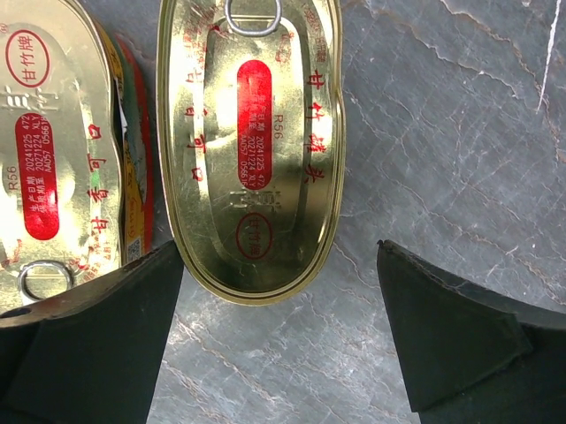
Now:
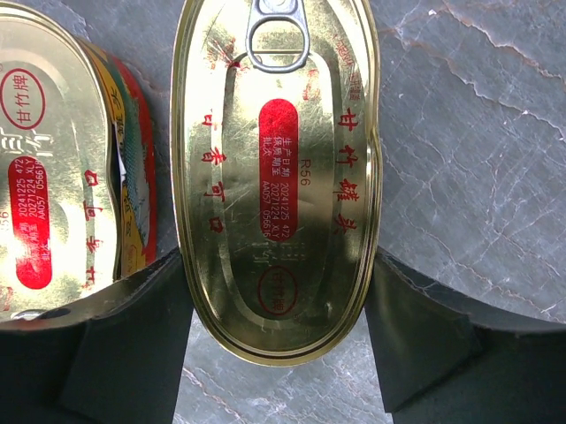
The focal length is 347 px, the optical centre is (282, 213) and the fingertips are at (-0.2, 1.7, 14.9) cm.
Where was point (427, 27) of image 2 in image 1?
out of view
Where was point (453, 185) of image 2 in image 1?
[422, 140]
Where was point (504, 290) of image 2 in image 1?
[473, 235]
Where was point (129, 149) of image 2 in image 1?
[127, 108]
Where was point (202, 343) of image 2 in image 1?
[198, 298]
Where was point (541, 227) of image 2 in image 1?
[501, 176]
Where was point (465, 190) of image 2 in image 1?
[433, 144]
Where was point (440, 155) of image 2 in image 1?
[410, 112]
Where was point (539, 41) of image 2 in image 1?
[490, 8]
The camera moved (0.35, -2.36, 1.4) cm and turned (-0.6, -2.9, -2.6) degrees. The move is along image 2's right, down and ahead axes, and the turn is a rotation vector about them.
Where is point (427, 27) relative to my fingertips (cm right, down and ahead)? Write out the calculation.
Same point in image 1: out of view, so can't triangulate
Depth ≈ 15.1 cm
Right of the camera = (x - centre x) × depth / focal length = (427 - 282) × 15.1 / 347 = 6.3 cm
Down from the camera = (y - centre y) × depth / focal length = (27 - 213) × 15.1 / 347 = -8.1 cm
Offset = (right, down, depth) - fingertips = (6.3, -8.1, 15.1) - (-0.2, 1.7, 14.9) = (6.5, -9.8, 0.2) cm
Between the fingers? no
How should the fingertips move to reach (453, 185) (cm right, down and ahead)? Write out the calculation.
Same point in image 1: (422, 140)
Lens distortion: small
With the camera's turn undone = (422, 140) rotated by (0.6, 2.9, 2.6) degrees = (447, 142)
Shift in y = 142 - 185 = -43 px
Pixels from centre = 142 - 213 = -71 px
Depth = (focal length × move down - pixels from centre × move ahead) / shift = (347 × (-2.36) - (-71) × 1.4) / (-43) = (-818.92 - (-99.4)) / (-43) = -719.52 / (-43) = 16.7 cm
Right of the camera = (x - centre x) × depth / focal length = (453 - 282) × 16.7 / 347 = 8.2 cm
Down from the camera = (y - centre y) × depth / focal length = (185 - 213) × 16.7 / 347 = -1.3 cm
Offset = (right, down, depth) - fingertips = (8.2, -1.3, 16.7) - (-0.2, 1.7, 14.9) = (8.4, -3.0, 1.8) cm
Between the fingers? no
